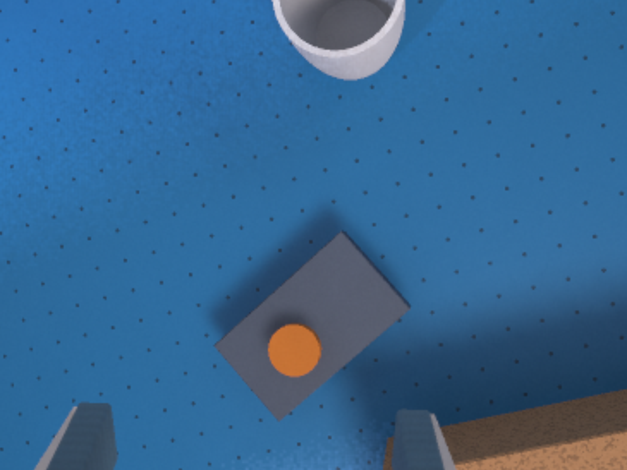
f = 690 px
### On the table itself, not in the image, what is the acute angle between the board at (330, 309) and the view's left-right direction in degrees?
42°

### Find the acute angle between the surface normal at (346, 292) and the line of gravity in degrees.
0°

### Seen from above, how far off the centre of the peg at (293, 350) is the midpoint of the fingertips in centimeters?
1 centimetre

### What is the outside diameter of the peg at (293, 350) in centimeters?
2 centimetres

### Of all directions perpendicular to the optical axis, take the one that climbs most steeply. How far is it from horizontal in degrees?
9°

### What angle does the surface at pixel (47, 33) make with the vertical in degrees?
90°

